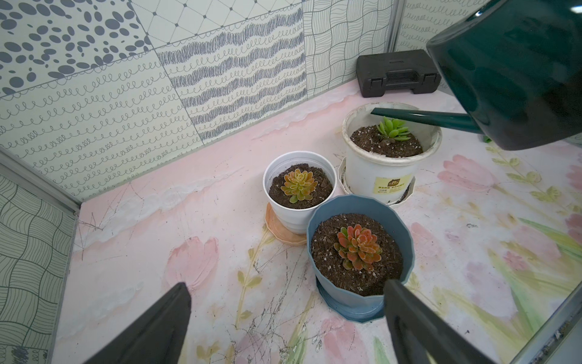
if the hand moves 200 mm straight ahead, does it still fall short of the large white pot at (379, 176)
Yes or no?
Yes

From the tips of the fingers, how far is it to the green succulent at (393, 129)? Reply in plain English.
Right now, the green succulent at (393, 129) is 38.9 cm from the gripper tips.

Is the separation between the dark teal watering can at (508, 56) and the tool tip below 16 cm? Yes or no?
No

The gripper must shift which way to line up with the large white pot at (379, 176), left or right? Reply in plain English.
To bring the tool in line with the large white pot at (379, 176), nudge it right.

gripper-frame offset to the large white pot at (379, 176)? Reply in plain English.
In the tool frame, the offset from the fingertips to the large white pot at (379, 176) is 16.7 cm right, 7.8 cm down and 26.9 cm forward.

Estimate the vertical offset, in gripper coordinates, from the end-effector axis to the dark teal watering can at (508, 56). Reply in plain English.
The TCP, moving up or down in gripper coordinates to center on the dark teal watering can at (508, 56), needs to go 9.7 cm up.

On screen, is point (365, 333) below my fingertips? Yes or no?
Yes.

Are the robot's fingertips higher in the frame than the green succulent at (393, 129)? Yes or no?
No.

